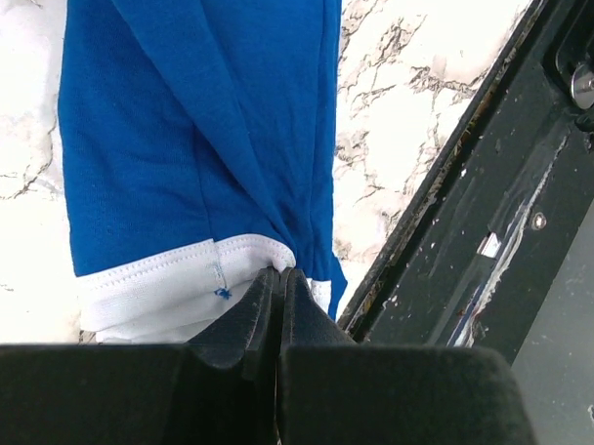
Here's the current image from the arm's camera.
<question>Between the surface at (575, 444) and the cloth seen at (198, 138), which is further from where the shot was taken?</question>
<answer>Farther: the surface at (575, 444)</answer>
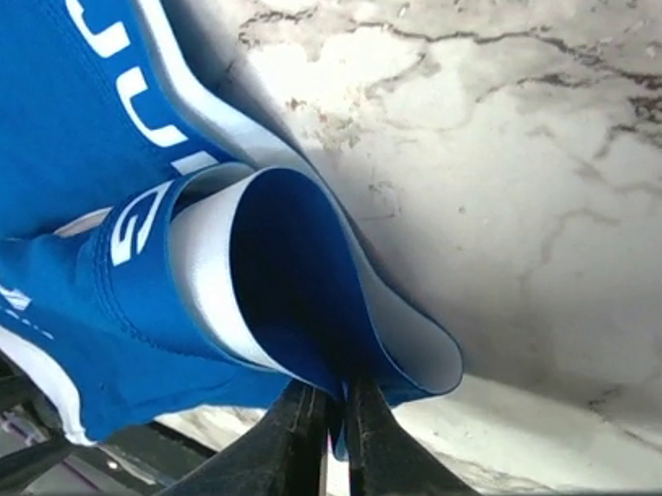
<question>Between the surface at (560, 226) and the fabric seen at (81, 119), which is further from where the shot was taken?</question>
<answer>Farther: the fabric seen at (81, 119)</answer>
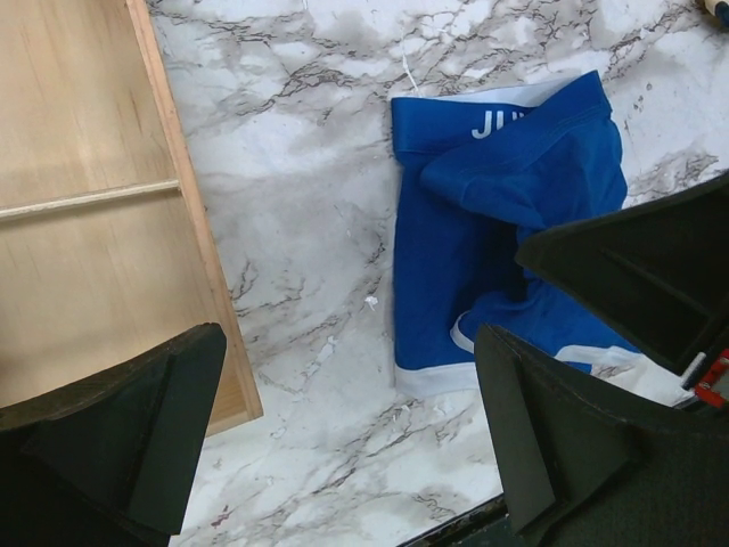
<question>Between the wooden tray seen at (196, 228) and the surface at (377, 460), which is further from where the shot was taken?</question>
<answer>Farther: the surface at (377, 460)</answer>
